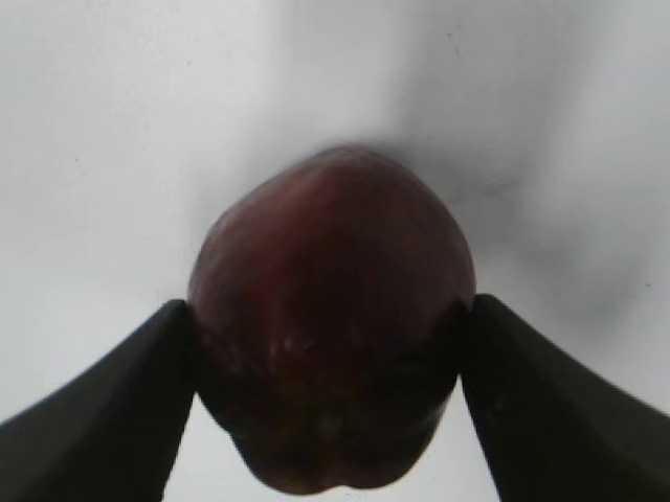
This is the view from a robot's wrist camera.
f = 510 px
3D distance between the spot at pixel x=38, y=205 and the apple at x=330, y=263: 116 mm
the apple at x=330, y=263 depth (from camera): 98 mm
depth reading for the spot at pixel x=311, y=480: 102 mm
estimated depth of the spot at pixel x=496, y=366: 101 mm
